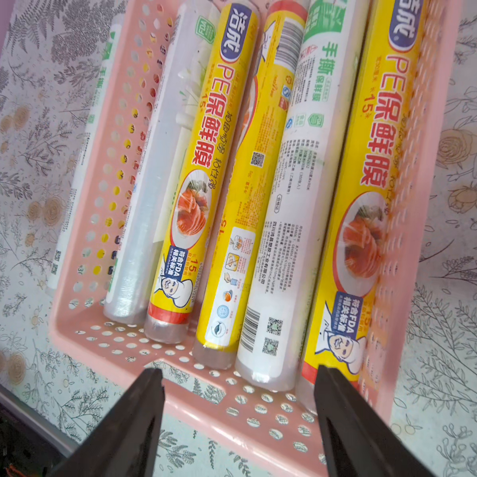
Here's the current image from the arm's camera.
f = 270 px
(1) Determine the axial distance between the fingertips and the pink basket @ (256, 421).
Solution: 1.7 inches
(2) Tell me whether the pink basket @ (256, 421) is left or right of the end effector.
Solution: right
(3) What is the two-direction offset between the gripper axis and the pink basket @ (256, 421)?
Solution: right 0.5 inches, down 3.6 inches
